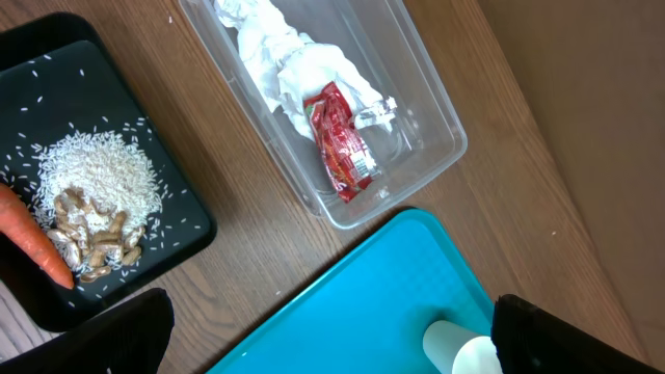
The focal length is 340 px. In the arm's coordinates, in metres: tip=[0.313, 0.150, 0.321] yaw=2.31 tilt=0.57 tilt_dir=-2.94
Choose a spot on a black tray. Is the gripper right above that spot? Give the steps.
Black tray: pixel (54, 47)
Going straight down, the gripper lands at: (247, 221)
Gap right in the picture ≈ -0.200 m
Gap up in the picture ≈ 0.184 m
Picture right, in the arm's axes = (cos(yaw), sin(yaw)) = (cos(2.31), sin(2.31)) = (-0.674, 0.739)
Picture up, in the arm's axes = (-sin(yaw), cos(yaw)) = (-0.739, -0.674)
Move = gap right × picture right + gap up × picture up = -0.200 × (-0.674, 0.739) + 0.184 × (-0.739, -0.674) = (-0.001, -0.272) m
Target = tip + move = (0.313, 0.150) + (-0.001, -0.272) = (0.312, -0.122) m
Distance to move = √((-0.001)² + (-0.272)²) = 0.272 m
Lined up (within 0.02 m)? 0.272 ≥ 0.02, so no
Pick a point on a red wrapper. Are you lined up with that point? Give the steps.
Red wrapper: pixel (349, 162)
Going straight down, the gripper lands at: (247, 221)
Gap right in the picture ≈ 0.112 m
Gap up in the picture ≈ 0.072 m
Picture right, in the arm's axes = (cos(yaw), sin(yaw)) = (cos(2.31), sin(2.31)) = (-0.674, 0.739)
Picture up, in the arm's axes = (-sin(yaw), cos(yaw)) = (-0.739, -0.674)
Move = gap right × picture right + gap up × picture up = 0.112 × (-0.674, 0.739) + 0.072 × (-0.739, -0.674) = (-0.129, 0.034) m
Target = tip + move = (0.313, 0.150) + (-0.129, 0.034) = (0.184, 0.184) m
Distance to move = √((-0.129)² + 0.034²) = 0.133 m
Lined up (within 0.02 m)? 0.133 ≥ 0.02, so no
